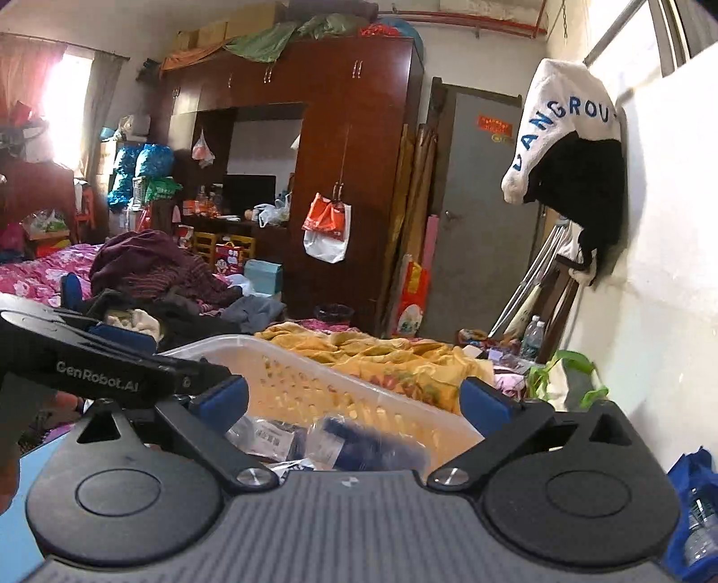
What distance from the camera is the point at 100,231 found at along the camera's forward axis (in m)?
2.599

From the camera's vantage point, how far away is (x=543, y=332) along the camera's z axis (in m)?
1.298

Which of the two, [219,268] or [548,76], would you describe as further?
[219,268]

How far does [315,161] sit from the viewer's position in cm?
229.0

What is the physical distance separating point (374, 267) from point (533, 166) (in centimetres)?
154.0

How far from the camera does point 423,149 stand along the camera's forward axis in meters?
2.387

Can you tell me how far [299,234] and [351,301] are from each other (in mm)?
630

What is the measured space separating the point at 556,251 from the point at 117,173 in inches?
137.77

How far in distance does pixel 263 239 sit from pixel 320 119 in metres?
1.036

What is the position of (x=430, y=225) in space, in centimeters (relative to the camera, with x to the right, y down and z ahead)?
(57.7, -56.6, 249.9)

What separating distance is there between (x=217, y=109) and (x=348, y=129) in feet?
4.353

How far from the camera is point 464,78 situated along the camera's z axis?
2241mm

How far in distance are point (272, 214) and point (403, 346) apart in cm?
177.8

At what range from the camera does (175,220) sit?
8.809 feet

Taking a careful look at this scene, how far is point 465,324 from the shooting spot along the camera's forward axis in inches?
98.63

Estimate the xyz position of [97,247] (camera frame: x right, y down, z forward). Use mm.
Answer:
(-1694, -341, 1699)

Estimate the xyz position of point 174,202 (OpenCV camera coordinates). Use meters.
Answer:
(-1.664, -0.888, 2.662)

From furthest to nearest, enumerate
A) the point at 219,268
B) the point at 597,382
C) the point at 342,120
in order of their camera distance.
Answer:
1. the point at 219,268
2. the point at 342,120
3. the point at 597,382

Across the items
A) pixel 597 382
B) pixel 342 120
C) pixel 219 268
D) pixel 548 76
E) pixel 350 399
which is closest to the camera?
pixel 350 399

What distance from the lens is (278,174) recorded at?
9.426ft

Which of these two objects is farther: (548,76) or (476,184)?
(476,184)

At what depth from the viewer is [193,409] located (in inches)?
3.50

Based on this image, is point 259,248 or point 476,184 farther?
point 259,248
